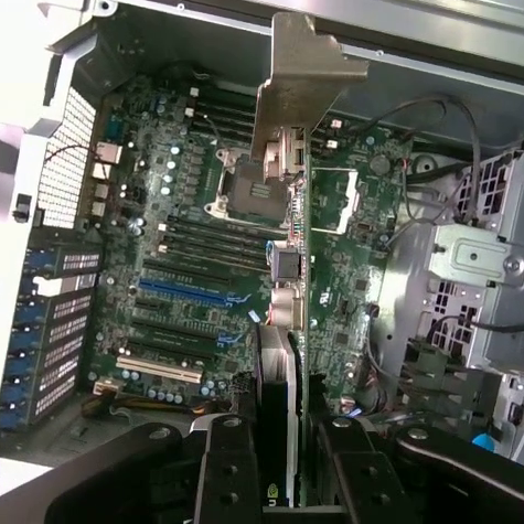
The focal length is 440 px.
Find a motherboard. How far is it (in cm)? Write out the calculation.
Pixel: (186, 215)
Edge pixels: (92, 227), (380, 279)
Span in the image = sqrt((380 - 92)^2 + (279 - 227)^2) = 293 px
Actual span ≈ 29.8 cm
Distance from the camera = focal length * actual span / span in the image = 440 * 29.8 / 293 = 44.8 cm
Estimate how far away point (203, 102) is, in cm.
43.1
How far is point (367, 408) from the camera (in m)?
0.450
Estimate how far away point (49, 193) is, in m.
0.339
